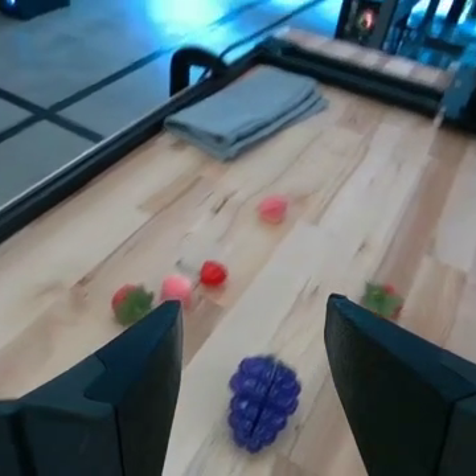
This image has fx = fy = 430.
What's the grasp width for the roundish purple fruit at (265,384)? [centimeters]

4.5

